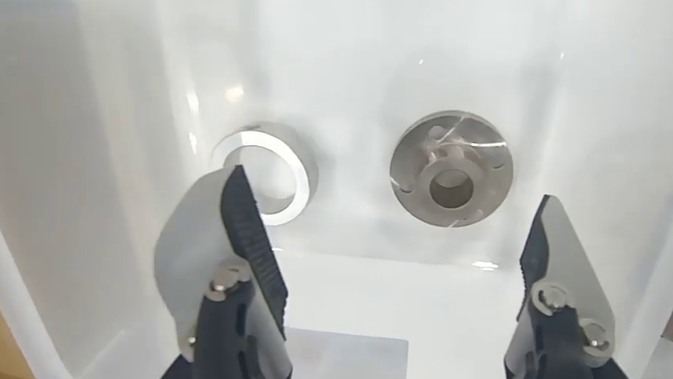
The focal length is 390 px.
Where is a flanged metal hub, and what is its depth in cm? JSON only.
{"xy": [449, 181], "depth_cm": 18.2}
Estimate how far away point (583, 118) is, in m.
0.17
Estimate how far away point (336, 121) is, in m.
0.18
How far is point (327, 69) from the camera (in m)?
0.17
